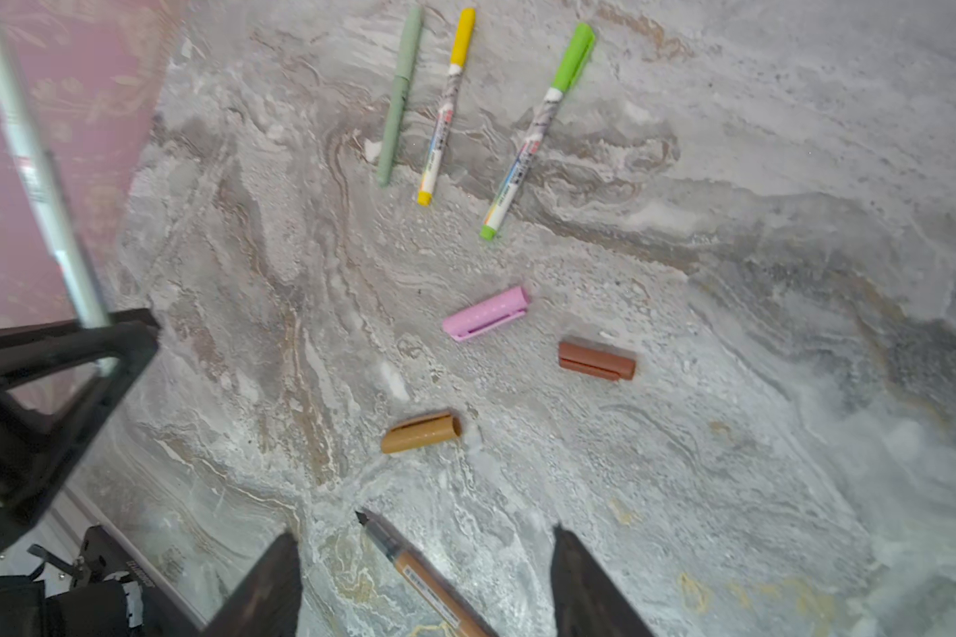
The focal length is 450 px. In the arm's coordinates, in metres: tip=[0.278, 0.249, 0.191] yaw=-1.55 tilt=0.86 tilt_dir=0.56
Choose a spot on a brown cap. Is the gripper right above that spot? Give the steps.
Brown cap: at (596, 361)
Where the gripper would land: (586, 470)
Gap right in the image: about 0.012 m
Gap up in the image: about 0.055 m
Image right, in the arm's axes = (cos(yaw), sin(yaw)) = (cos(-1.55), sin(-1.55)) = (0.021, -1.000)
Image up, in the arm's axes = (-sin(yaw), cos(yaw)) = (1.000, 0.021)
Move = gap right * image right + gap up * image up = 0.012 * (0.021, -1.000) + 0.055 * (1.000, 0.021) = (0.055, -0.011) m
Goal = tip + move = (0.278, 0.249) + (0.055, -0.011) = (0.333, 0.238) m
Length of the move = sqrt(0.055^2 + (-0.011)^2) = 0.056 m
Lined up (within 0.02 m)? 0.056 >= 0.02, so no
